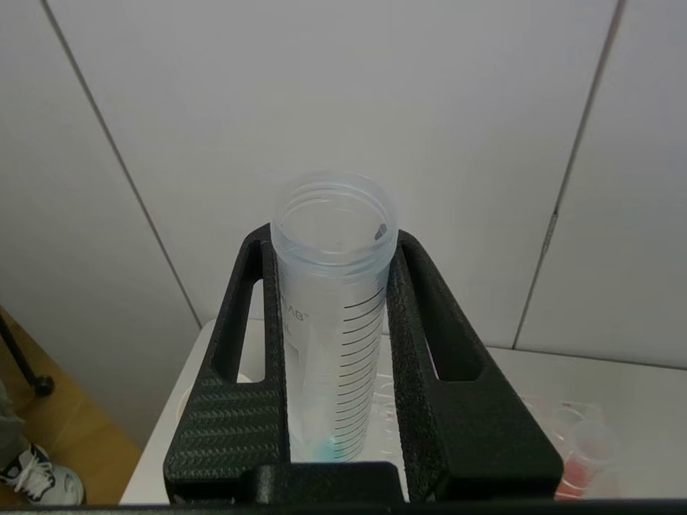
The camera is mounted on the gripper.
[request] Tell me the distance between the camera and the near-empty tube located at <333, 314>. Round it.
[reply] 0.12 m
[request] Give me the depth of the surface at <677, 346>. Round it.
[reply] 0.52 m
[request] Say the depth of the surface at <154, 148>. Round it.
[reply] 0.43 m
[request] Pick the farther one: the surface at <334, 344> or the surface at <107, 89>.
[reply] The surface at <107, 89>
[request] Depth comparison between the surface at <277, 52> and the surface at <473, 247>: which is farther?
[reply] The surface at <473, 247>
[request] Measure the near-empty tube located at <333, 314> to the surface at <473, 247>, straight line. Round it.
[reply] 0.36 m
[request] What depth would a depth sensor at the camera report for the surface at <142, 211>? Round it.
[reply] 0.50 m
